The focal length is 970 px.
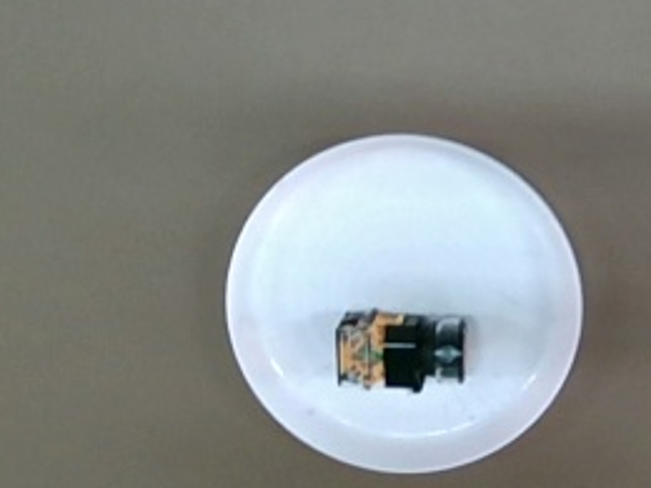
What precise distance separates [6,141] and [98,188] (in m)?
0.052

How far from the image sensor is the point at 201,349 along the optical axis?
0.548m

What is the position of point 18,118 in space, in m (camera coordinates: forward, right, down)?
(0.533, -0.155, -0.064)

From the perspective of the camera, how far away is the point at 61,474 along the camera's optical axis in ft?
1.906

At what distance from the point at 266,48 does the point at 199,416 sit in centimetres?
20.7

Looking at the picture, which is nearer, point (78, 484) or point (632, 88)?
point (632, 88)

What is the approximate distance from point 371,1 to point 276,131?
82 mm

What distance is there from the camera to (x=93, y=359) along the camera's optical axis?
559 millimetres

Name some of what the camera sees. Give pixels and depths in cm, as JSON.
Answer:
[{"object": "plate", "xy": [309, 264], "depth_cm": 52.0}]

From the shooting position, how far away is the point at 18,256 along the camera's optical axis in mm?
552

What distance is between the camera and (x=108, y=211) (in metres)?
0.537

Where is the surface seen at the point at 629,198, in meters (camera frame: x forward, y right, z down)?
(0.487, 0.158, -0.024)

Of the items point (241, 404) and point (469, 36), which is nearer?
point (469, 36)

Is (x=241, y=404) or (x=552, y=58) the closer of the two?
(x=552, y=58)

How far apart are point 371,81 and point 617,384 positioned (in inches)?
8.23

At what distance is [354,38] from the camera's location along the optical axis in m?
0.493

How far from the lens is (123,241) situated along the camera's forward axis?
54.0 centimetres

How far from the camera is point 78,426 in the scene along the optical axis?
0.572 metres
